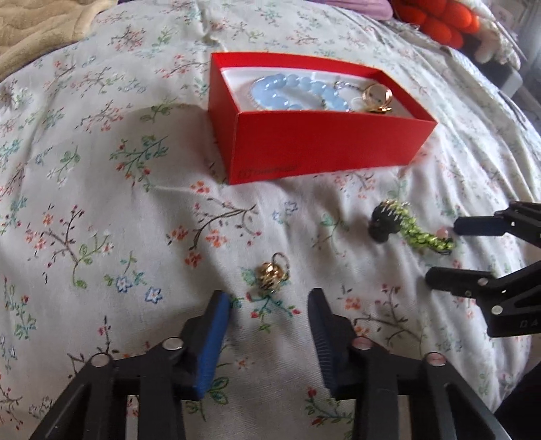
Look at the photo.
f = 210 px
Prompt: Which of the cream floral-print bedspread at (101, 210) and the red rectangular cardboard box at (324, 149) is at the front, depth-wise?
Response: The cream floral-print bedspread

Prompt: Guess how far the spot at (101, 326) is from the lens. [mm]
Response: 97 mm

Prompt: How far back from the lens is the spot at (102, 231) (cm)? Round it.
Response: 12 cm

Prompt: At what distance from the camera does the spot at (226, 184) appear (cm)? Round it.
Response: 15 cm

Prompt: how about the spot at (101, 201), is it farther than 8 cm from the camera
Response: Yep

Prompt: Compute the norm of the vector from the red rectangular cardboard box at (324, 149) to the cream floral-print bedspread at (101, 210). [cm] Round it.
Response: 15 cm

